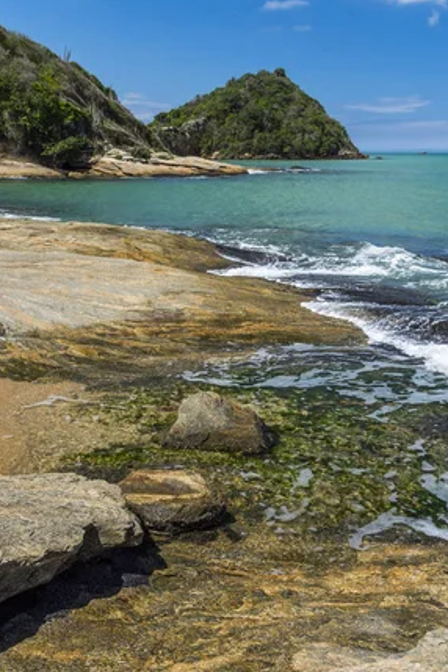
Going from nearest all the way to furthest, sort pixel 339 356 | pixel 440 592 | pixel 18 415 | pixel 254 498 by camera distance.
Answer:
pixel 440 592, pixel 254 498, pixel 18 415, pixel 339 356

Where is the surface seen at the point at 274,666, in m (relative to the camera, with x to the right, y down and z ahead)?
(0.44, 2.83, 5.67)

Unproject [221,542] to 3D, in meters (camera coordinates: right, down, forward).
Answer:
(-0.03, 2.54, 8.15)

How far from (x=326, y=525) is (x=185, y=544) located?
6.26 feet

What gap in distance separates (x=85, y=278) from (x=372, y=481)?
11520mm

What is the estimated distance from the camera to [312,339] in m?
16.6

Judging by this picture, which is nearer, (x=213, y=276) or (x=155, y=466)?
(x=155, y=466)

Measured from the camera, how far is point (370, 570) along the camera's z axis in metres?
7.60

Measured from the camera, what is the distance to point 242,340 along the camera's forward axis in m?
16.5

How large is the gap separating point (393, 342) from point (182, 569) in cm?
1077

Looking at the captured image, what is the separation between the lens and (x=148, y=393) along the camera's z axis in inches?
505

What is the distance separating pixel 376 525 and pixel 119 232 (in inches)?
872

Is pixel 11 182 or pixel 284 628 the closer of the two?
pixel 284 628

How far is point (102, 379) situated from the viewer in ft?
44.5

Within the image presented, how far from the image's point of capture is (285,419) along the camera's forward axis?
1198 centimetres

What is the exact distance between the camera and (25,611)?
638 centimetres

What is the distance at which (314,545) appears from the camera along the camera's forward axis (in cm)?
821

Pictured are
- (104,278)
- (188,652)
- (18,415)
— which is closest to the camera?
(188,652)

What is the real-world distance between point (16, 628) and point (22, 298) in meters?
11.5

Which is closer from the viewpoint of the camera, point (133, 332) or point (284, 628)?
point (284, 628)

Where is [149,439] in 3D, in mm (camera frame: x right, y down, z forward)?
(-1213, 1692, 10898)

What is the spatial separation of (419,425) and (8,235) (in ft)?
64.3

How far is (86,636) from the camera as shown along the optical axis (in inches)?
242
